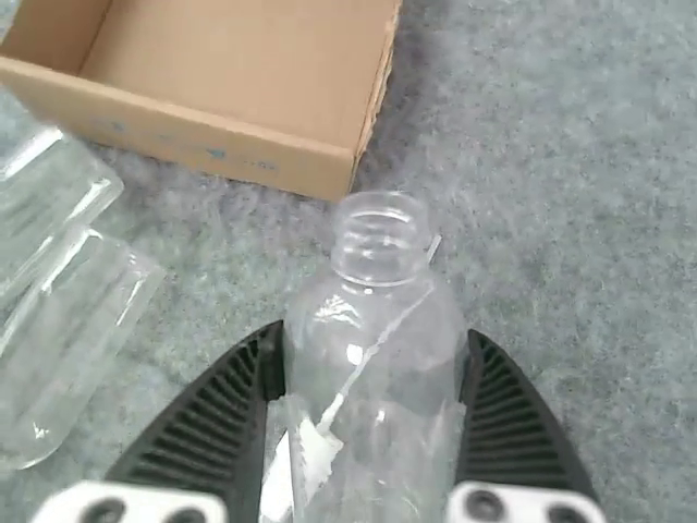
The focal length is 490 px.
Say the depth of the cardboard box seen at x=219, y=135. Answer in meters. 0.207 meters
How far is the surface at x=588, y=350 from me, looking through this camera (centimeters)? 24.1 centimeters
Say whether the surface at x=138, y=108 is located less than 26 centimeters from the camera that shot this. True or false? true
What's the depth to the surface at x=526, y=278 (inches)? 9.8 inches
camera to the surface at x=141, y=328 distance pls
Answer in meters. 0.233 meters
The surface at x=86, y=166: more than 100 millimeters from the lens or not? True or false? true
